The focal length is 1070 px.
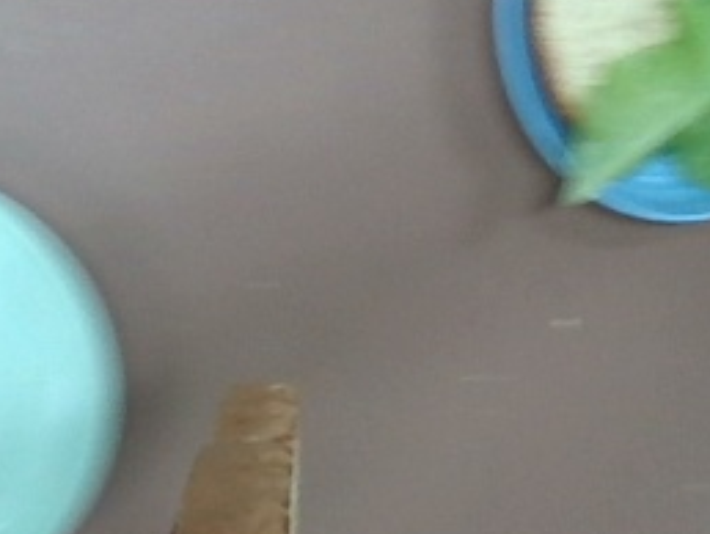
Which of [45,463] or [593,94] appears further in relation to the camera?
[593,94]

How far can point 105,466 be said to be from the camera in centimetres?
48.1

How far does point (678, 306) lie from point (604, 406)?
0.063 m

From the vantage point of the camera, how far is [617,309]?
0.553 meters

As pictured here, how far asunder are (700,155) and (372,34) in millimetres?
168

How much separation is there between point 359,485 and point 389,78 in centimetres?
19.4

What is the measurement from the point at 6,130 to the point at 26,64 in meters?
0.028

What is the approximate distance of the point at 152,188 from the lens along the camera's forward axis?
18.58 inches

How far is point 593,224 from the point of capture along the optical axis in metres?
0.542

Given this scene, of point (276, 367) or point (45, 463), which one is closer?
point (45, 463)

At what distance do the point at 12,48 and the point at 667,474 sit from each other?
393mm

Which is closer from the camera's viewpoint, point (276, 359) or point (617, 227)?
point (276, 359)

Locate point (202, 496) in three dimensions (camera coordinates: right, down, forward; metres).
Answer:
(-0.024, 0.037, 0.165)

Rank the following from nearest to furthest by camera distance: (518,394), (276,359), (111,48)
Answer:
(111,48) → (276,359) → (518,394)

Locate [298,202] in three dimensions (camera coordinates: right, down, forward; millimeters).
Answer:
(-26, -28, 493)

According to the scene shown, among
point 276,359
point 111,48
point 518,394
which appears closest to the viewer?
point 111,48

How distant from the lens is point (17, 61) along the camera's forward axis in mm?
447

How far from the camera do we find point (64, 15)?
0.451m

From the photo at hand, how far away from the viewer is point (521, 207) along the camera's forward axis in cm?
52.8

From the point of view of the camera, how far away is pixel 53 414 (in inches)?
18.06

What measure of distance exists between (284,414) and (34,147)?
295 mm

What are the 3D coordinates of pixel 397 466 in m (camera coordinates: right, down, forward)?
(0.021, 0.100, 0.528)

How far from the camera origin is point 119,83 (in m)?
0.461
